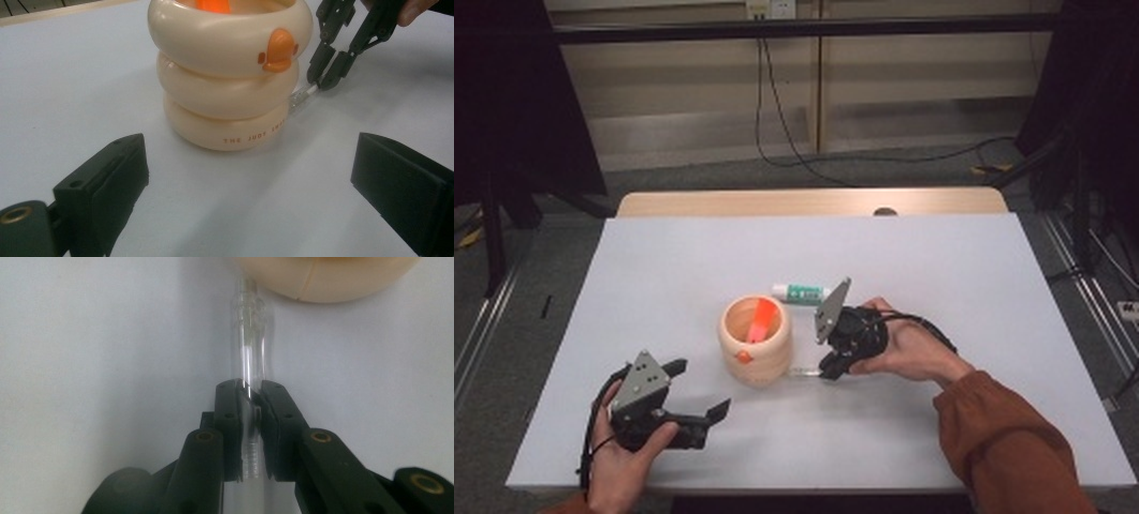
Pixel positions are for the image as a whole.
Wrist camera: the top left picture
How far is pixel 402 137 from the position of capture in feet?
0.656

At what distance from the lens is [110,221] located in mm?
67

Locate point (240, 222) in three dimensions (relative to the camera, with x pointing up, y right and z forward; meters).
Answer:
(-0.058, 0.008, 0.144)

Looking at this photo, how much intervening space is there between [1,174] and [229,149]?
0.157 metres

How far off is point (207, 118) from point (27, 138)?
0.147 metres

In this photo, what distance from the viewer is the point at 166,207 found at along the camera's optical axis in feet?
0.486

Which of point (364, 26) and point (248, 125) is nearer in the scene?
point (248, 125)

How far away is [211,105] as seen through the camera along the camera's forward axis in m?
0.139

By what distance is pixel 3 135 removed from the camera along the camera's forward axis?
0.181 metres

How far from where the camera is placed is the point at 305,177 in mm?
168

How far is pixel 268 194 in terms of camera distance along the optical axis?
15.8 centimetres

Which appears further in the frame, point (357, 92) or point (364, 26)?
point (357, 92)

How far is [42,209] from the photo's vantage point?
5.7 cm

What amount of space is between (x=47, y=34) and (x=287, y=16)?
323 millimetres

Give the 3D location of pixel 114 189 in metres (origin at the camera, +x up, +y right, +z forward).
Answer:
(-0.018, -0.034, 0.069)

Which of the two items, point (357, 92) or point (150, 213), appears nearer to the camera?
point (150, 213)

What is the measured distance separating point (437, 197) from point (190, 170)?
13.5cm
